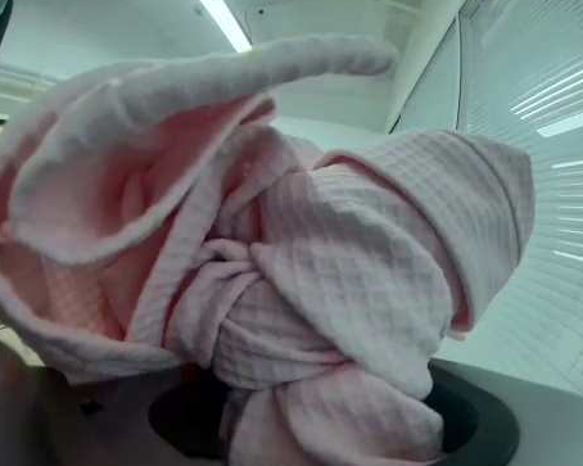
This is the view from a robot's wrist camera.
**Find the depth of the spot at pixel <389, 99>. Answer in a sentence.**
The z-distance from the camera to the spot at pixel <389, 99> is 2.37 m.

**Quick one: depth of the spot at pixel <342, 136>? Answer in a sentence.**
The camera sees the spot at pixel <342, 136> at a depth of 2.59 m.

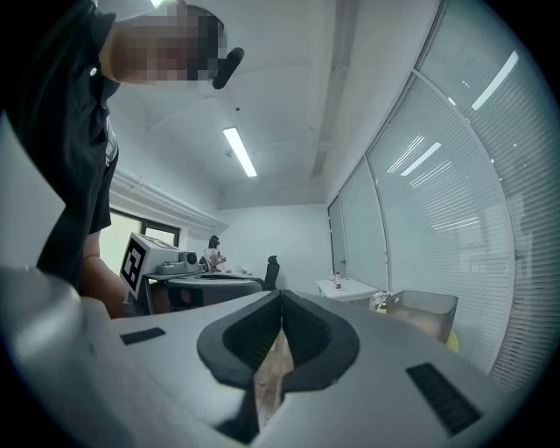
**Find the depth of the spot at pixel <337, 136>. Answer in a sentence.**
The z-distance from the camera to the spot at pixel <337, 136> is 2.10 m.

**Quick one: depth of the spot at pixel <337, 144>? Answer in a sentence.**
The camera sees the spot at pixel <337, 144> at a depth of 2.16 m.

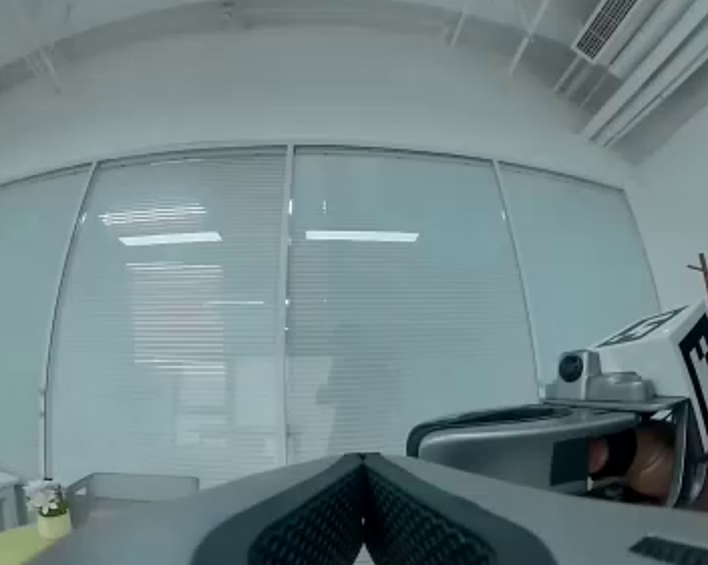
**Find the depth of the basket at <135, 491>. Answer in a sentence.**
The z-distance from the camera to the basket at <135, 491> is 0.70 m.

**Quick one: depth of the spot at pixel <266, 67>? Answer in a sentence.**
The camera sees the spot at pixel <266, 67> at a depth of 1.64 m.

